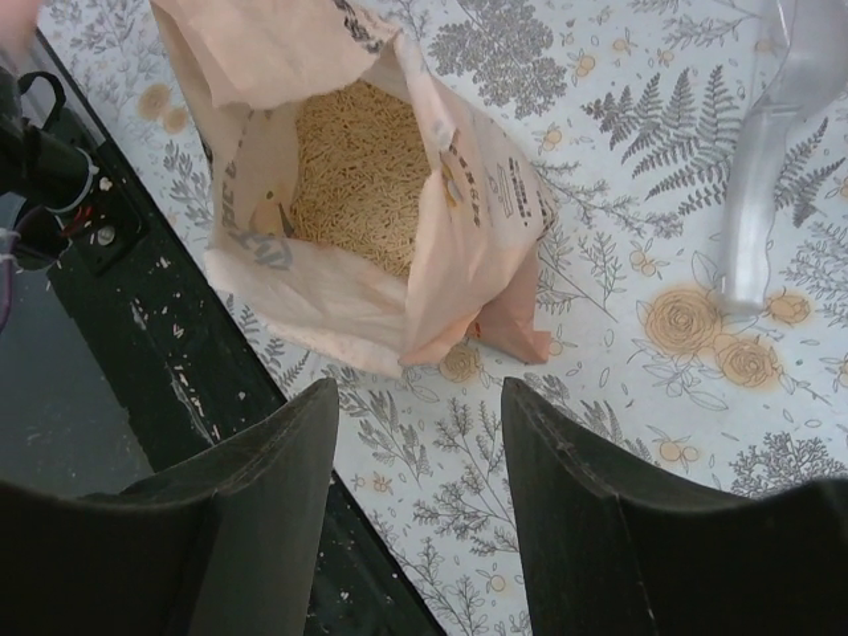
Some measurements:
<question>Would the gripper have to move left or right to meet the flowery cloth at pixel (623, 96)?</question>
<answer>Easy: right.</answer>
<question>What is the projected distance from the fingertips to the flowery cloth along the approach direction (cm)?</question>
<answer>Close to 26.6 cm.</answer>
